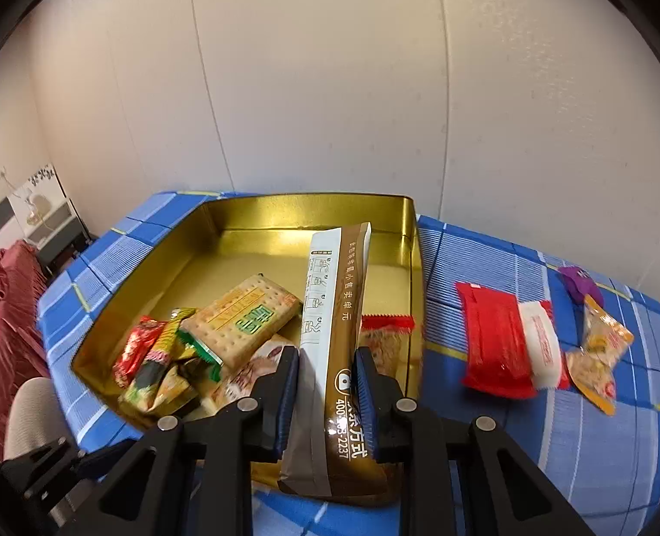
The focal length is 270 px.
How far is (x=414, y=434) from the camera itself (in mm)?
59

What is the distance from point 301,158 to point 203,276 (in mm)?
237

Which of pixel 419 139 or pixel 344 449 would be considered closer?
pixel 344 449

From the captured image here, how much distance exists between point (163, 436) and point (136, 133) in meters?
0.782

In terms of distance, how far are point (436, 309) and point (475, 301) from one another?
37mm

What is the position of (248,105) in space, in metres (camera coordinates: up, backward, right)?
(0.270, -0.362, -0.132)

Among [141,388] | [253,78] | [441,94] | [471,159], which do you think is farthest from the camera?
[253,78]

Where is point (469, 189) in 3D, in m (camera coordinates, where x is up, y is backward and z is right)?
(0.106, -0.307, 0.184)

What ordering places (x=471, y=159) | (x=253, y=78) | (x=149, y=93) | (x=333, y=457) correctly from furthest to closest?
(x=149, y=93)
(x=253, y=78)
(x=471, y=159)
(x=333, y=457)

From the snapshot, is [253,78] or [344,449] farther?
[253,78]

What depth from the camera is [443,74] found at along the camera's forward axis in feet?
0.749

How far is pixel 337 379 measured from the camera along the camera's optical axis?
10.3 centimetres

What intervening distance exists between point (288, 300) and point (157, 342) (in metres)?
0.117

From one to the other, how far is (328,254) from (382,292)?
0.094 meters

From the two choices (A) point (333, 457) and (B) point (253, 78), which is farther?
(B) point (253, 78)

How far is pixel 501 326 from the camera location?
7.03 inches

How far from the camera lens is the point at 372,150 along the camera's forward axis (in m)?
0.338

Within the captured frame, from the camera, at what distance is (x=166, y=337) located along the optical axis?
0.576ft

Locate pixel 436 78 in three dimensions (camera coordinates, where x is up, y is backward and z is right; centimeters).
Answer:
(22.5, -23.6, 12.6)

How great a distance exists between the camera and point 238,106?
370mm

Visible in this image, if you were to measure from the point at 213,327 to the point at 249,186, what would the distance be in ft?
1.226

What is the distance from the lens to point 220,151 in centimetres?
45.0

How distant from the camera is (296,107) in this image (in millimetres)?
339
